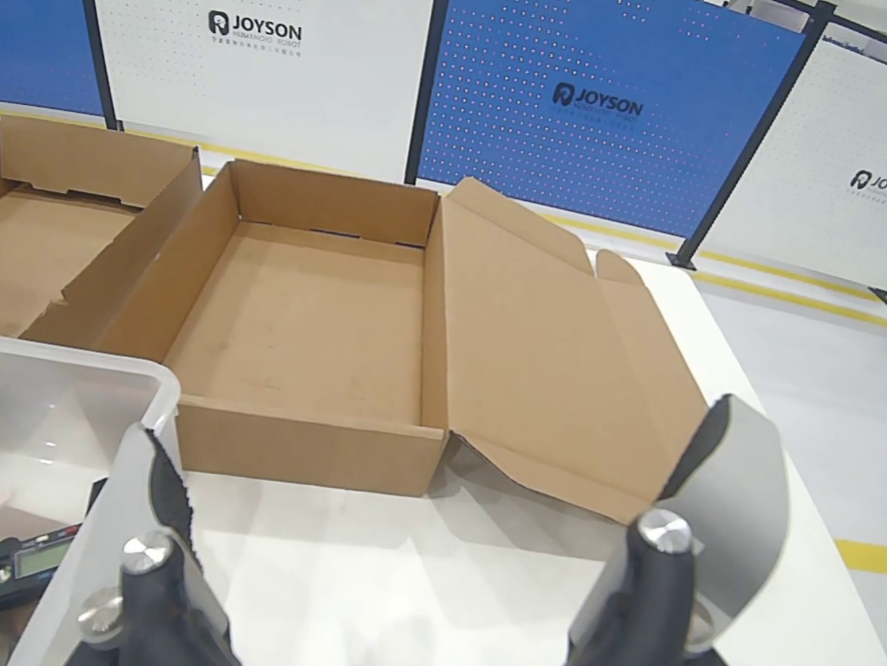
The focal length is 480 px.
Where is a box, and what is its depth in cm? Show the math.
Pixel: (332, 324)
Edge pixels: (66, 292), (686, 367)
Size in the image = sqrt((686 - 66)^2 + (367 - 292)^2) = 625 px
Actual size: about 52.0 cm
Depth = focal length * actual size / size in the image = 480 * 52.0 / 625 = 39.9 cm
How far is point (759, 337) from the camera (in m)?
2.045
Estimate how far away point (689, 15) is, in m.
1.752
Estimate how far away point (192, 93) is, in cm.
217.3
